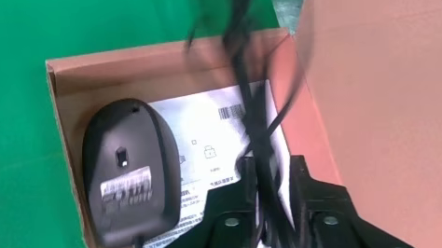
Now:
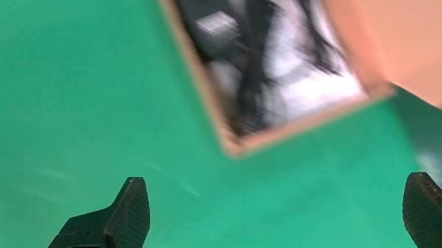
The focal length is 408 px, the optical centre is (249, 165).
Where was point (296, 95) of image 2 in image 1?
out of view
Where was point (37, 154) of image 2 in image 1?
out of view
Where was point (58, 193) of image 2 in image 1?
out of view
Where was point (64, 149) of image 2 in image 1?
out of view
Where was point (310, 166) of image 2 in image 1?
out of view
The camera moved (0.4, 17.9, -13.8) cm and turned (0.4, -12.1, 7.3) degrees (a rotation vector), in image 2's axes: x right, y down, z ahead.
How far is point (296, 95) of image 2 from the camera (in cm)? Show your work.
In image 1: out of view, so can't triangulate
Estimated depth ≈ 45.5 cm
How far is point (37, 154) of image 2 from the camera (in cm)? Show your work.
In image 1: out of view, so can't triangulate
Estimated depth ≈ 38.6 cm
